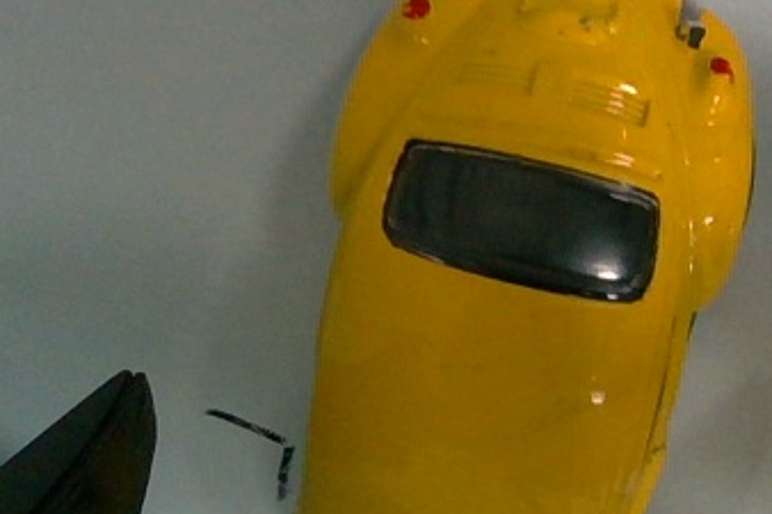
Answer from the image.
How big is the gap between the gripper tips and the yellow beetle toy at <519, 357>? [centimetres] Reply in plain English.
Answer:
The distance from the fingertips to the yellow beetle toy at <519, 357> is 1.8 centimetres.
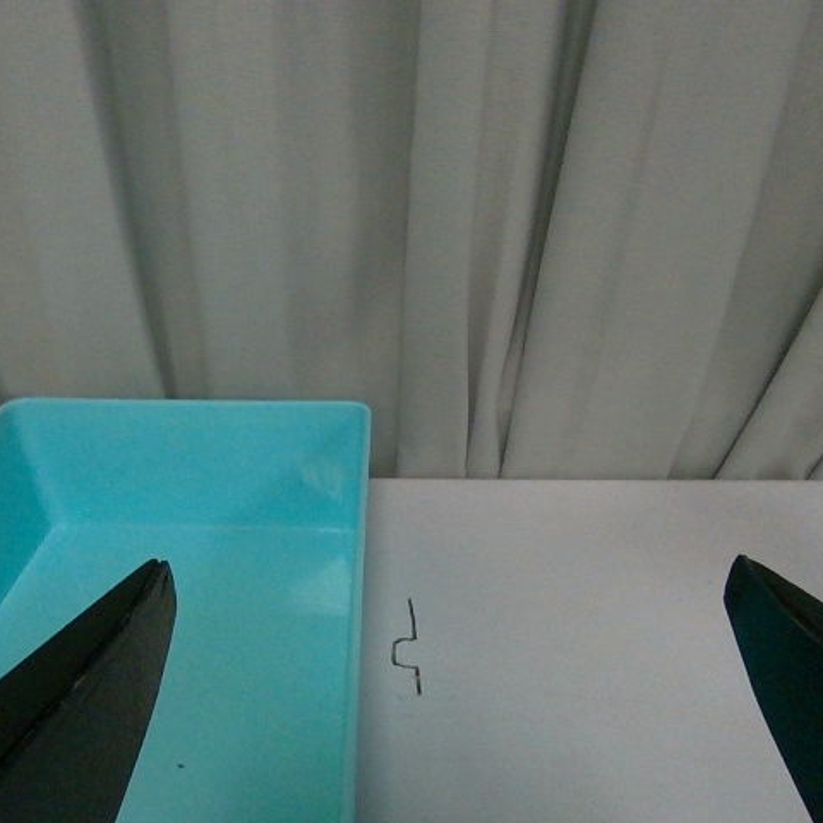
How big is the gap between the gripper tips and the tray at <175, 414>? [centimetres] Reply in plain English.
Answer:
The distance from the fingertips to the tray at <175, 414> is 37.8 centimetres.
